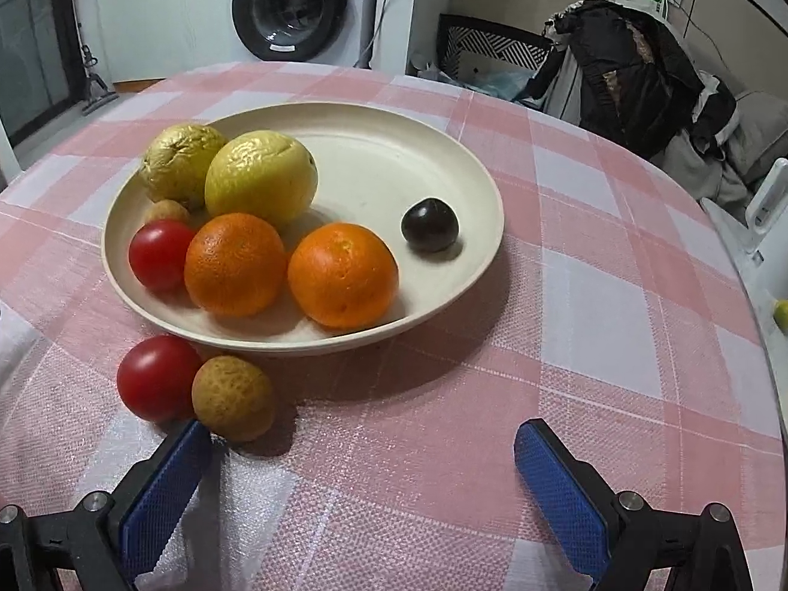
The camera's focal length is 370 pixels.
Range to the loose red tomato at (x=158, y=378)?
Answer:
around 10.4 cm
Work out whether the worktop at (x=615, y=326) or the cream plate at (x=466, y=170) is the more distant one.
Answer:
the cream plate
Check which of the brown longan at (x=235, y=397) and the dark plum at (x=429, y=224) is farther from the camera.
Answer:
the dark plum
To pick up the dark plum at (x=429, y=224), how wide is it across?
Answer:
around 2.5 cm
